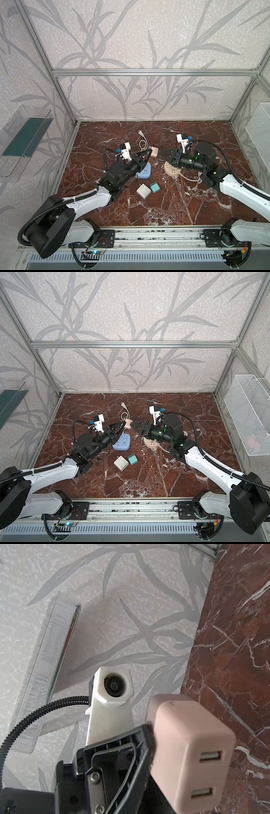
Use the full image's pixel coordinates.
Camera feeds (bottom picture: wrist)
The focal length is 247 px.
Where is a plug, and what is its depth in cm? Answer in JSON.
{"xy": [185, 754], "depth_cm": 10.3}
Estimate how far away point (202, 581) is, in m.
0.79
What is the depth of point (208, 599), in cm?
68.5
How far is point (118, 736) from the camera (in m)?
0.16
